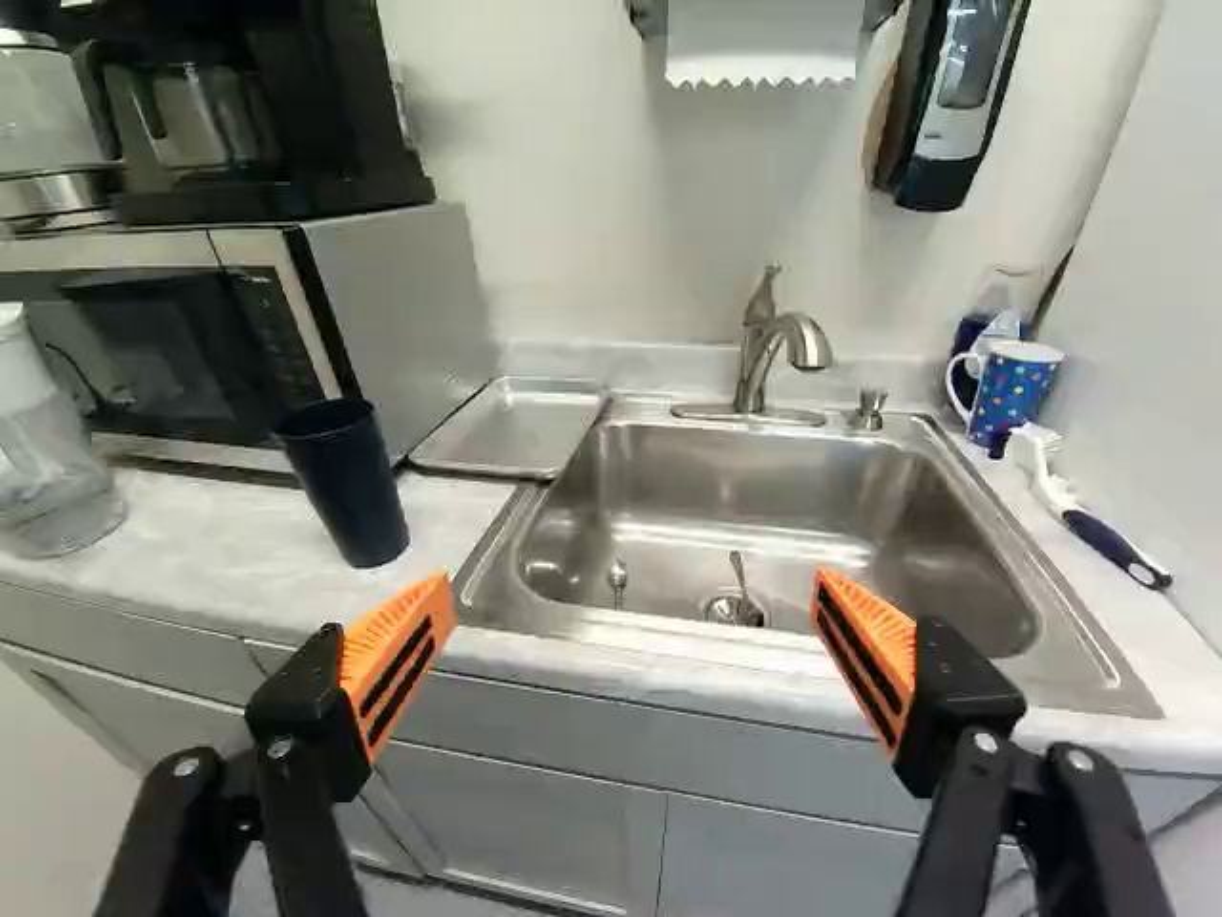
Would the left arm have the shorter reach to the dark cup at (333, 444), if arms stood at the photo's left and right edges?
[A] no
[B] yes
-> B
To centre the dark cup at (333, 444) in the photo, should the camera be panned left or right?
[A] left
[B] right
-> A
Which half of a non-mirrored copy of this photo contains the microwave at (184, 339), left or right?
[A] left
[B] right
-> A
